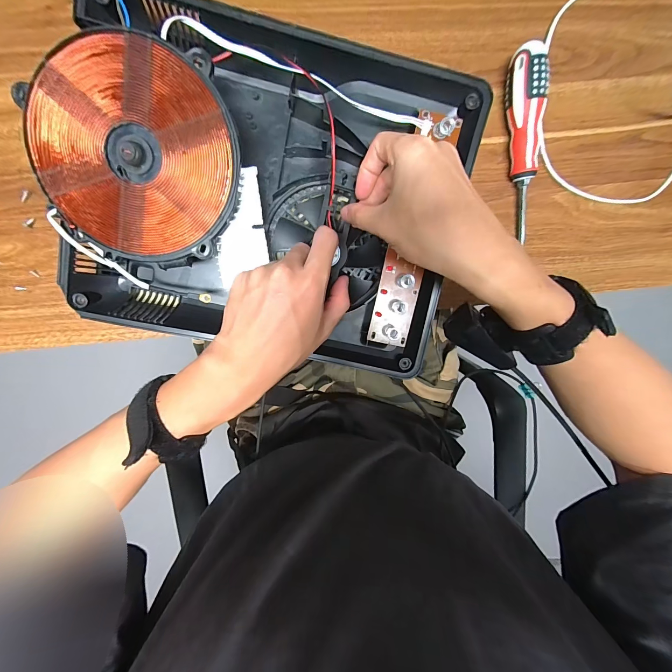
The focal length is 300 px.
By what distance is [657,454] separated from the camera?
9.14 inches

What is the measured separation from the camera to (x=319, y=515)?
0.917 ft

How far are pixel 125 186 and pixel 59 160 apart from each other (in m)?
0.05

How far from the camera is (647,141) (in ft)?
1.11

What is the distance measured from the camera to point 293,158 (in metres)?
0.30

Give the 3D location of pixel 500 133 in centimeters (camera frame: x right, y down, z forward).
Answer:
(17.5, -21.5, 32.4)

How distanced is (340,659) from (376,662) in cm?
2.1

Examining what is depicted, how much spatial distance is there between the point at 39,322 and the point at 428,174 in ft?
1.37

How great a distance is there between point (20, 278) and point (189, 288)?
18.5 cm

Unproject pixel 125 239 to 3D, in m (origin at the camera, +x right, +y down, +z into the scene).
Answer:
(-0.176, -0.080, 0.255)

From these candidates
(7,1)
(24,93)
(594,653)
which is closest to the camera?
(594,653)

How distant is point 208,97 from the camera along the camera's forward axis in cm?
23.0

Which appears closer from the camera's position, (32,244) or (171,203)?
(171,203)

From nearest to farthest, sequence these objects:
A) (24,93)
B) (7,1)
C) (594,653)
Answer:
(594,653) → (24,93) → (7,1)

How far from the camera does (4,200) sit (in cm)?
30.5

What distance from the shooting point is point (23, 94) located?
0.737 ft

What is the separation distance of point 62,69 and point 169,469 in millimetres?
470

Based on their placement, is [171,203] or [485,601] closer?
[485,601]

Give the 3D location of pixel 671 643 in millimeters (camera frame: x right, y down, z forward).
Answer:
(196, 180, 178)

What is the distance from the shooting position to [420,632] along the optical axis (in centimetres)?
19.2

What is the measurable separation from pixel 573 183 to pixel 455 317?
23.8 centimetres

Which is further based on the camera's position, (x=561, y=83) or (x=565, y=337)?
(x=561, y=83)

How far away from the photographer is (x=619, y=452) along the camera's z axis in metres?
0.25
